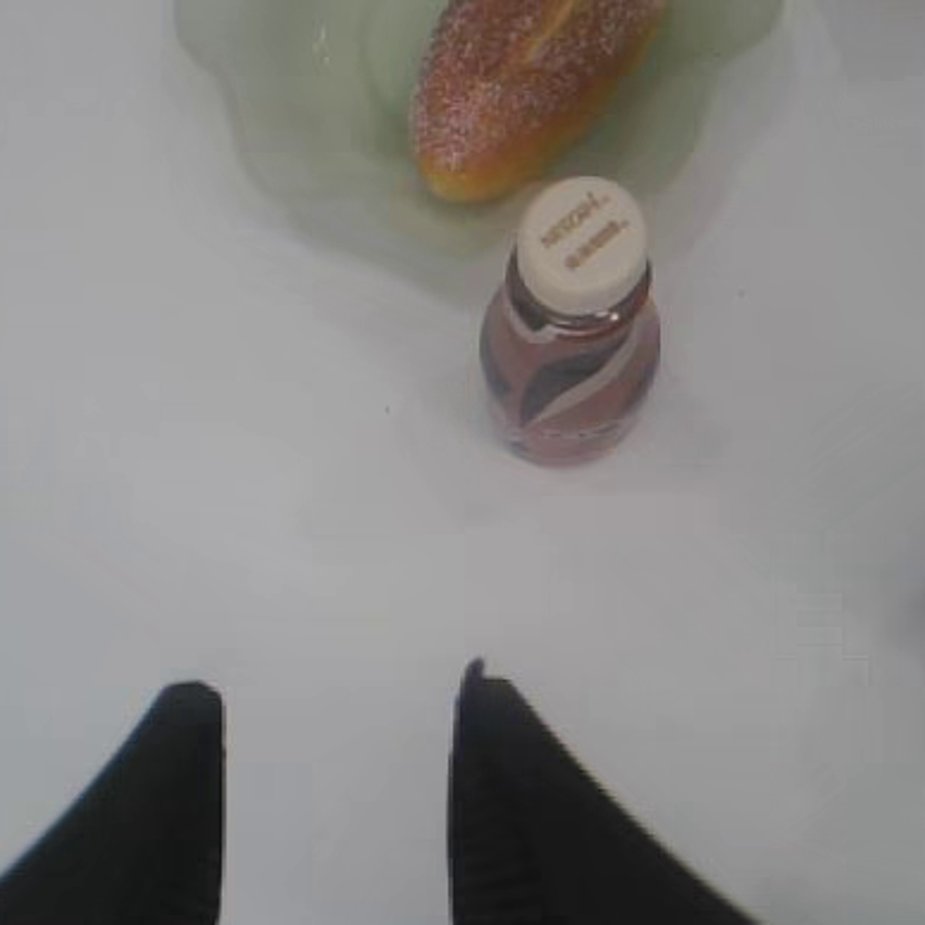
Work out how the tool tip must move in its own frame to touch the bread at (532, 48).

7 cm to the right, then 6 cm up, then 33 cm forward

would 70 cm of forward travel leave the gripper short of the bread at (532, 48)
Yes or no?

no

